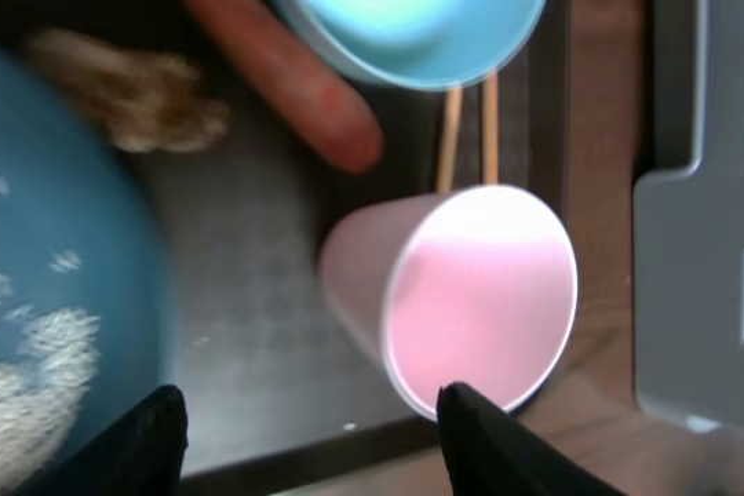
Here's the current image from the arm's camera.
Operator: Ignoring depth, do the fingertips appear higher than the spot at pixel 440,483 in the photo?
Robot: Yes.
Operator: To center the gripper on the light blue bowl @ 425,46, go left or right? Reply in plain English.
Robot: In this image, the light blue bowl @ 425,46 sits on the gripper's right.
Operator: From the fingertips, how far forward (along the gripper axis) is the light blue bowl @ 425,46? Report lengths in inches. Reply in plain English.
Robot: Moving straight along its axis, the tool tip reaches the level of the light blue bowl @ 425,46 after 5.7 inches.
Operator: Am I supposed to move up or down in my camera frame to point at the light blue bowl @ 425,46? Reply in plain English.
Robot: Pointing the TCP at the light blue bowl @ 425,46 means moving it in the image up.
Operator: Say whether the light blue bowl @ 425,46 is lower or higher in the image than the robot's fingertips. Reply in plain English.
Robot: The light blue bowl @ 425,46 is higher in the image.
